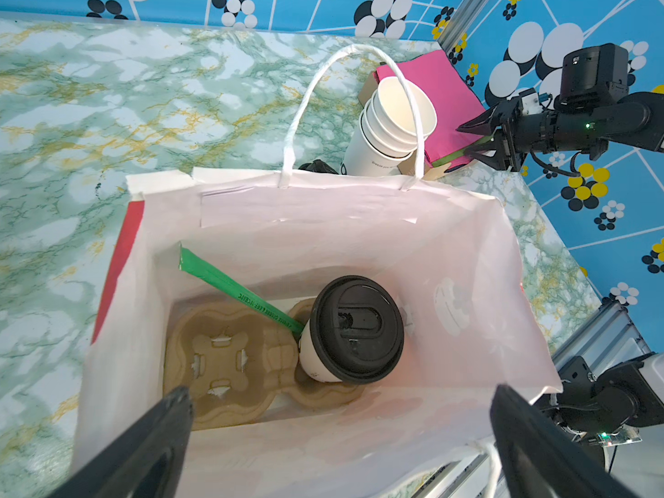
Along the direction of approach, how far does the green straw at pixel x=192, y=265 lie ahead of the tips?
9.7cm
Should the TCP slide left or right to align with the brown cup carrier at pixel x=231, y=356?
left
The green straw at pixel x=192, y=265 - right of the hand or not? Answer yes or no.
no
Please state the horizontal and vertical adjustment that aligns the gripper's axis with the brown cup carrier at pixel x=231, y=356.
left 11.6cm, down 18.3cm
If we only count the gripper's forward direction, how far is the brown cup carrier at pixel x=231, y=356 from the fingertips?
18.0cm
